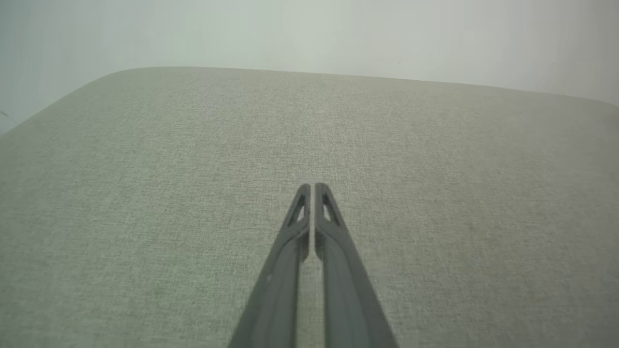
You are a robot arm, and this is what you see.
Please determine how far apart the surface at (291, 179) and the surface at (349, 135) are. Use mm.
86
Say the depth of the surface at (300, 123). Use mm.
253
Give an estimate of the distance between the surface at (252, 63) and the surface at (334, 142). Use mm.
414
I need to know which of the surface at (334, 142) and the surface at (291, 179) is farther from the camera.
surface at (334, 142)
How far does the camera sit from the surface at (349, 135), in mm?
241
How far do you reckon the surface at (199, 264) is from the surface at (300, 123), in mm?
168
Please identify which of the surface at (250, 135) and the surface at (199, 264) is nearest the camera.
surface at (199, 264)
